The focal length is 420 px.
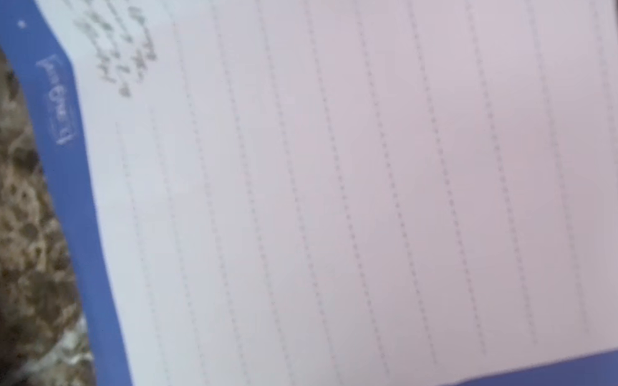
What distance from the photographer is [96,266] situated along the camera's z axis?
0.113 metres

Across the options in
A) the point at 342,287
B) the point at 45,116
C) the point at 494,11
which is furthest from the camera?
the point at 45,116

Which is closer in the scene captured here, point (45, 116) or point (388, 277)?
point (388, 277)

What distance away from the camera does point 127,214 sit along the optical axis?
0.345ft

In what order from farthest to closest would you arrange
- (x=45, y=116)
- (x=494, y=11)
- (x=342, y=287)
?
(x=45, y=116), (x=342, y=287), (x=494, y=11)

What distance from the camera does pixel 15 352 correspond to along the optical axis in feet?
0.455

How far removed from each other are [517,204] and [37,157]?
10.8 cm

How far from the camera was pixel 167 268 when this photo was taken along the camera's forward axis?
0.340 ft

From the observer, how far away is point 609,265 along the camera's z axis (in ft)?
0.214

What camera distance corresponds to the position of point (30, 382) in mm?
141

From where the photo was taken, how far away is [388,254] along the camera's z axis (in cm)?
8.1

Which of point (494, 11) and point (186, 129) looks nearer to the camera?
point (494, 11)

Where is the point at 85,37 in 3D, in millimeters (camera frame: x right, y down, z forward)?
(-43, -29, 99)

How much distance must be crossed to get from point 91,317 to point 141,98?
2.12 inches

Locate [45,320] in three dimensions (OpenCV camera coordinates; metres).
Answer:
(-0.067, 0.032, 0.130)

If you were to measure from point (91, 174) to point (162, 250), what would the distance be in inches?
0.86

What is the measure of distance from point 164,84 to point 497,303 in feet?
0.255

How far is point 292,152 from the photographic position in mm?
86

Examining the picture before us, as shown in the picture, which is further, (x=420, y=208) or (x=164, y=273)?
(x=164, y=273)

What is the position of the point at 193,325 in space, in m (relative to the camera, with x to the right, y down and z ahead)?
(-0.025, 0.029, 0.104)

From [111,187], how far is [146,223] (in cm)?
1.0

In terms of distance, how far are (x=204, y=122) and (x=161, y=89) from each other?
11 mm

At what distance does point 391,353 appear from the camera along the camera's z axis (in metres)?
0.084
